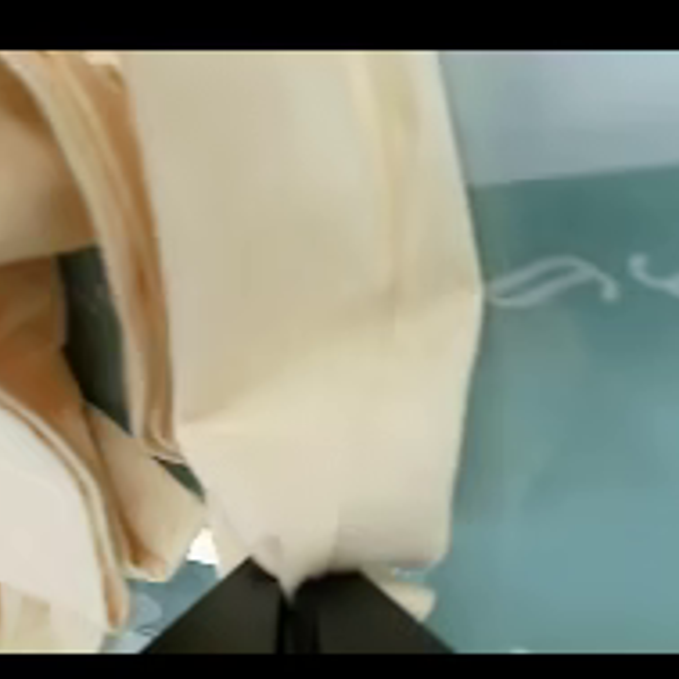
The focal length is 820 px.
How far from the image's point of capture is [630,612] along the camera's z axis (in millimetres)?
189

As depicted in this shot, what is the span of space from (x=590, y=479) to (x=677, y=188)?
6.4 centimetres

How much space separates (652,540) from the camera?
0.180 meters

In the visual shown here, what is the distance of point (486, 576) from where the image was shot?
0.205 metres

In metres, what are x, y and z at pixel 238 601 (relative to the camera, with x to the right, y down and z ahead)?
(-0.018, 0.048, 0.146)

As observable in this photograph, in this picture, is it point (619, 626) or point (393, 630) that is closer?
point (393, 630)

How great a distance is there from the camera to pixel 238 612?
0.142 meters

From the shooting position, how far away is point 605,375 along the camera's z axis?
6.72 inches

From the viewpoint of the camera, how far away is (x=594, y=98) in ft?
0.500

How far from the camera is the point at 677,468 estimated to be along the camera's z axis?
171mm

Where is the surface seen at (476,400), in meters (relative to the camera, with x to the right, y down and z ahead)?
(0.031, 0.014, 0.187)

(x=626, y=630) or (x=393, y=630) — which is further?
(x=626, y=630)

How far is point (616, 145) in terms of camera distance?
0.504 ft

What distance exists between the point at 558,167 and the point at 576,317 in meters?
0.030

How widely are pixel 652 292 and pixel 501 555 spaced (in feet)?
0.248

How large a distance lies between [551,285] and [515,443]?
39 mm

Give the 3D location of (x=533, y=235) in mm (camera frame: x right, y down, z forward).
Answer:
(38, -20, 167)

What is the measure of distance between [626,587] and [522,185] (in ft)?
0.306

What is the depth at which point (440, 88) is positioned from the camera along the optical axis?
0.536 ft
